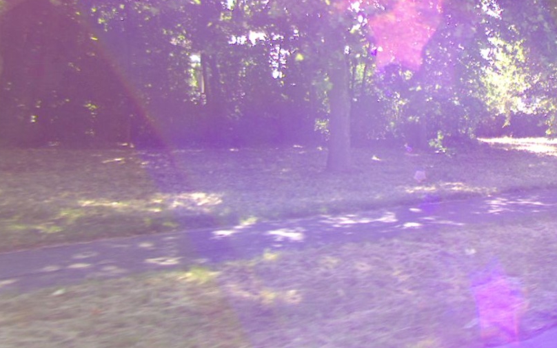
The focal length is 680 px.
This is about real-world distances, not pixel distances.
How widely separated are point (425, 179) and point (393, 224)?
648 cm

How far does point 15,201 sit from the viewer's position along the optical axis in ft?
43.1

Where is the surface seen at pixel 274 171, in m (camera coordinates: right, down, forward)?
(-0.05, -0.05, 18.21)

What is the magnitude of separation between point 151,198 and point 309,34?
13.7 feet

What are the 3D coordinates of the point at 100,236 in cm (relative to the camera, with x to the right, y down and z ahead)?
(-220, 74, 931)

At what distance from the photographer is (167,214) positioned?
10.8m

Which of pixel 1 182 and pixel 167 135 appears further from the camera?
pixel 167 135

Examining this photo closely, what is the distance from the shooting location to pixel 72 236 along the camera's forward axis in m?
9.15

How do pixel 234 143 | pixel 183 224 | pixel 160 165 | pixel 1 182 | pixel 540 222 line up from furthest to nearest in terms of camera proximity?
1. pixel 234 143
2. pixel 160 165
3. pixel 1 182
4. pixel 183 224
5. pixel 540 222

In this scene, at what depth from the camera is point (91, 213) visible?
11333 millimetres

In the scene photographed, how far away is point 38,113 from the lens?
91.2 feet

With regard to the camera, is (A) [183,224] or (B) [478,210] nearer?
(A) [183,224]

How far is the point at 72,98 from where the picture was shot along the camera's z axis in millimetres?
26832

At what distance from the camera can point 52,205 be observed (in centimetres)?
1236

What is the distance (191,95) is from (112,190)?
17.4 m

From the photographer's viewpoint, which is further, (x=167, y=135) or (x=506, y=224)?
(x=167, y=135)

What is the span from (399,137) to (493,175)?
13825 mm

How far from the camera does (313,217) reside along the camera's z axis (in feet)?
34.6

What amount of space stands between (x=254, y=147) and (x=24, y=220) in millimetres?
15326

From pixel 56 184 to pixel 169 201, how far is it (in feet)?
14.2

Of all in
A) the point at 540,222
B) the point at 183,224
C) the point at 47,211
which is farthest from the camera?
the point at 47,211

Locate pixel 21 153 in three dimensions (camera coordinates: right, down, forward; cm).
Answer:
(-742, -65, 2181)

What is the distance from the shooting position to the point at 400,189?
13751 millimetres
